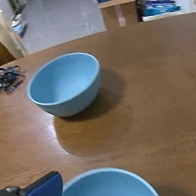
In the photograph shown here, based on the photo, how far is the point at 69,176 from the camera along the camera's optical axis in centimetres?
38.1

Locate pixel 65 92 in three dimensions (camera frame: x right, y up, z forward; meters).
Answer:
(-0.072, 0.013, 0.523)

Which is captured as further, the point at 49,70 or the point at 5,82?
the point at 5,82

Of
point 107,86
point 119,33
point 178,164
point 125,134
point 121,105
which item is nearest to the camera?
point 178,164

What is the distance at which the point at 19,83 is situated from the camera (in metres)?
0.629

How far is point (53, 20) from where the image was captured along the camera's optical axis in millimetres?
2976

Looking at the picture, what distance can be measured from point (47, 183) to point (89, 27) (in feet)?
8.185

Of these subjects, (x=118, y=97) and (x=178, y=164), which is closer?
(x=178, y=164)

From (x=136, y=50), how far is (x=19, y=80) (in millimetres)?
331

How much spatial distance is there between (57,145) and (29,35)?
269.0 cm

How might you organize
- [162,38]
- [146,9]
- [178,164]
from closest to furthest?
[178,164] → [162,38] → [146,9]

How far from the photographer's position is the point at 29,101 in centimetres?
55.9

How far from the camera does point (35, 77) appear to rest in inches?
19.29

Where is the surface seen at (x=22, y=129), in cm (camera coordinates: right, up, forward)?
(-16.8, -6.6, 49.9)

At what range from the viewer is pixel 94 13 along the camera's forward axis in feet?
9.022

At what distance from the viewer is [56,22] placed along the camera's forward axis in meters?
2.876

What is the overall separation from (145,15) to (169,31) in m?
1.307

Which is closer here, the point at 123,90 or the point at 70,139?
the point at 70,139

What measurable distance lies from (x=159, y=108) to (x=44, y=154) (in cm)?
23.3

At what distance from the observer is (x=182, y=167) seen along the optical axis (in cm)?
32.9

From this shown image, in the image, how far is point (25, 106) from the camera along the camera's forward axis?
0.550m

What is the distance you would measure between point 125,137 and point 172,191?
0.128m

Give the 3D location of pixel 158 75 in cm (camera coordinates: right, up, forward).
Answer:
(12.9, 5.0, 49.0)
